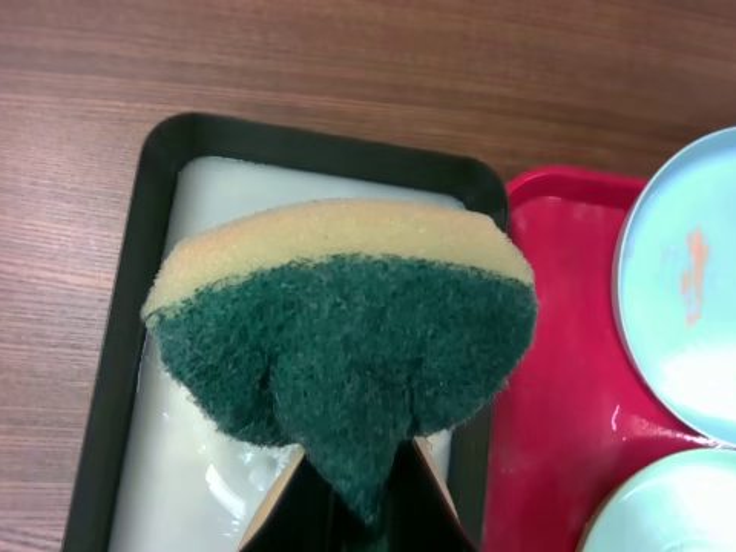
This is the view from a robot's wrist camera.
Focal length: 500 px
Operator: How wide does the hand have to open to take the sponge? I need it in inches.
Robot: It measures about 1.8 inches.
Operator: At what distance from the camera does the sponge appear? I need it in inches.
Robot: 2.6 inches, roughly.
